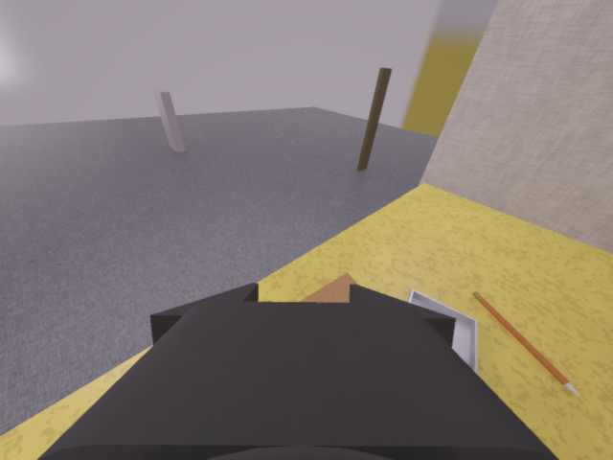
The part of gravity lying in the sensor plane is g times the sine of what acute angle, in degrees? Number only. 52
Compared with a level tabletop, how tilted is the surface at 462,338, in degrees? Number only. 0
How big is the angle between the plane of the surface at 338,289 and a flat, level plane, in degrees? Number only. 19
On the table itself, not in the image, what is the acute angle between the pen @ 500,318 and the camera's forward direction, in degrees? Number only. 18
